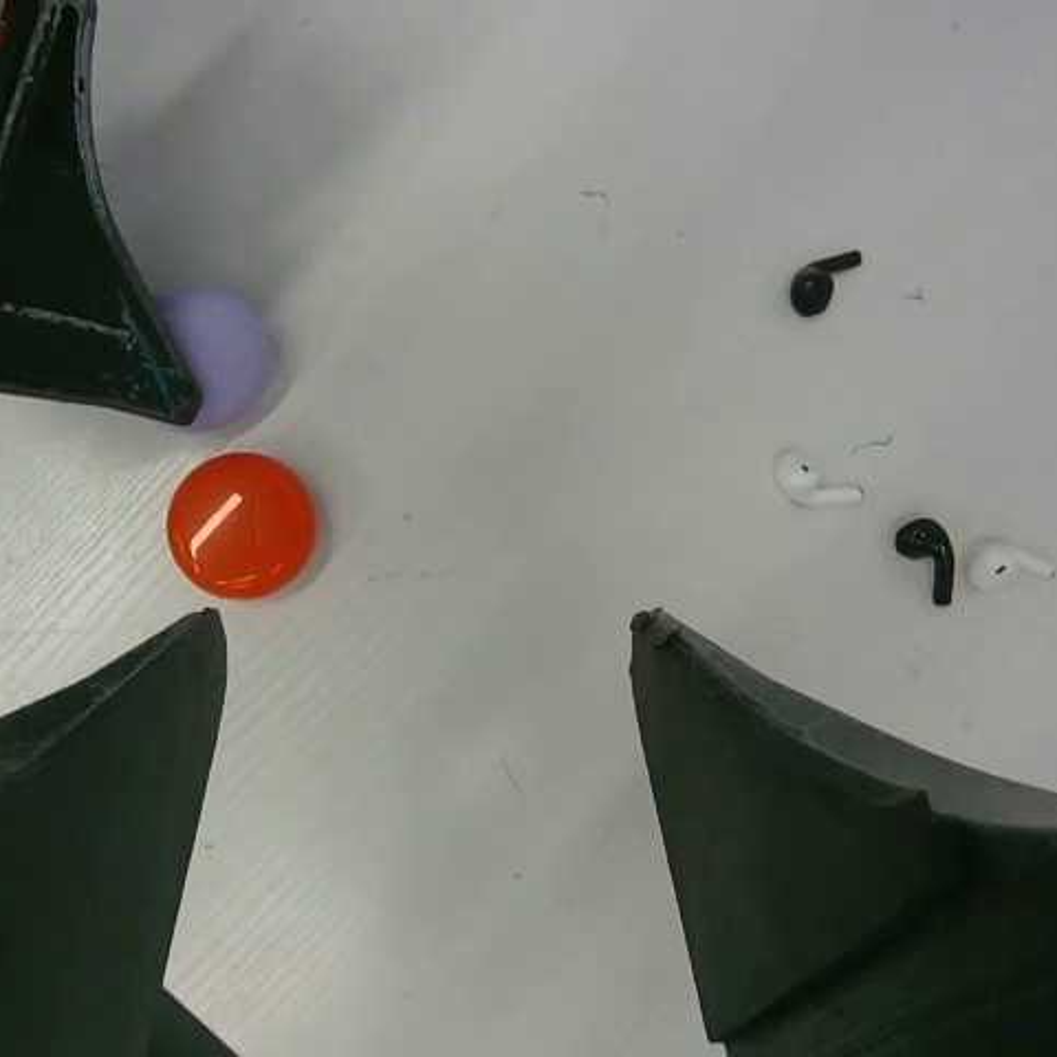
Say someone nudges the red disc at 241,511 straight away from the middle of the picture. Would it slide right or left? Left
Compared with the earbud at 813,287, which side edge of the frame is the red disc at 241,511 farther from, right or left? Right
Suppose I mirror this picture across its horizontal axis. Would the earbud at 813,287 then appear on the left or right? Right
